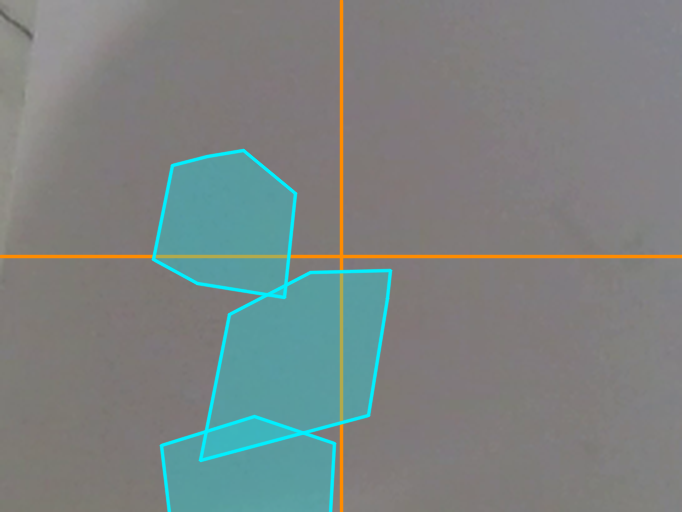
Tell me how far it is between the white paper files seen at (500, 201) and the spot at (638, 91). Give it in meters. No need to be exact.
0.03 m
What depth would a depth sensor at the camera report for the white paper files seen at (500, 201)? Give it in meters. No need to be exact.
0.14 m
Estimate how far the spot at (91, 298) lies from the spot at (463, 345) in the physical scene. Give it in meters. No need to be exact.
0.05 m
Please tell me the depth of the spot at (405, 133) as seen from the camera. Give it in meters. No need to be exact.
0.13 m
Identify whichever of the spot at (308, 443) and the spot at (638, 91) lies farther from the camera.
The spot at (638, 91)
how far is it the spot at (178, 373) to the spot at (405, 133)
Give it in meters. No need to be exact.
0.04 m
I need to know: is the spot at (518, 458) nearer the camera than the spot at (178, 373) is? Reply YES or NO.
NO
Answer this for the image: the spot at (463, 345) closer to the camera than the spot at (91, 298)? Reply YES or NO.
NO
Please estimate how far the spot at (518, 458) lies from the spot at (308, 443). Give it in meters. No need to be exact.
0.04 m
